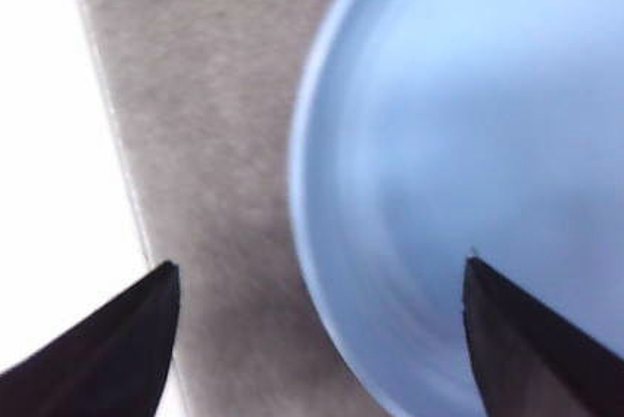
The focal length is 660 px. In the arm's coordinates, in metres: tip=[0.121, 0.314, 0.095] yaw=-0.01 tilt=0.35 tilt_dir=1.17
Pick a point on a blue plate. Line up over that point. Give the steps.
Blue plate: at (539, 92)
Where the gripper would land: (297, 228)
Offset right in the picture ≈ 0.073 m
Offset up in the picture ≈ 0.037 m
Picture right, in the arm's axes = (cos(yaw), sin(yaw)) = (cos(-0.01), sin(-0.01)) = (1.000, -0.010)
Picture up, in the arm's axes = (-sin(yaw), cos(yaw)) = (0.010, 1.000)
Move = offset right * picture right + offset up * picture up = 0.073 * (1.000, -0.010) + 0.037 * (0.010, 1.000) = (0.073, 0.036) m
Target = tip + move = (0.121, 0.314) + (0.073, 0.036) = (0.194, 0.350) m
Distance to move = sqrt(0.073^2 + 0.036^2) = 0.081 m
Lined up before the move (within 0.02 m)? 0.081 >= 0.02, so no
